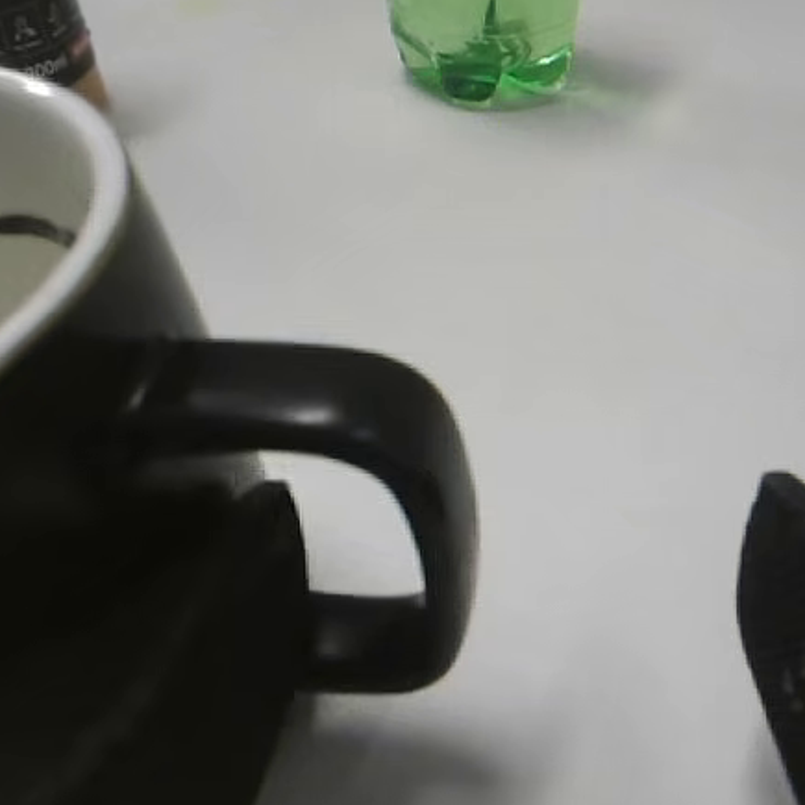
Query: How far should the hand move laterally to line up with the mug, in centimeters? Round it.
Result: 4 left
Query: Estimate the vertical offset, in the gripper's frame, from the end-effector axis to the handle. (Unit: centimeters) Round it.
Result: 3 up
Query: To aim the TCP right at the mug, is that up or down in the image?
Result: up
